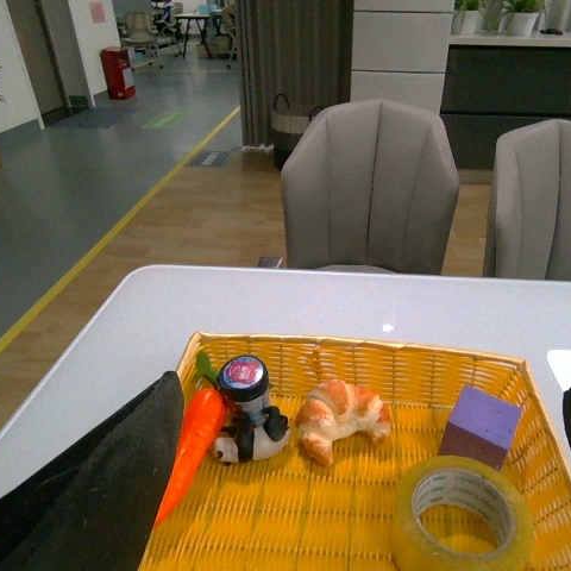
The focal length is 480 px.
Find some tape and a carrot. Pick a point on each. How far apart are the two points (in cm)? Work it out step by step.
Tape: pixel (449, 481), depth ≈ 41.8 cm
Carrot: pixel (202, 421), depth ≈ 44.9 cm
Difference in the image plane ≈ 23.0 cm
Depth difference = 44.9 − 41.8 = 3.1 cm
Distance = √(difference in the image plane² + depth difference²) = √(23.0² + 3.1²) = 23.2 cm
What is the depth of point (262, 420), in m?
0.468
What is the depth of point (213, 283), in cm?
80.4
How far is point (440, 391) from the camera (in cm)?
53.8
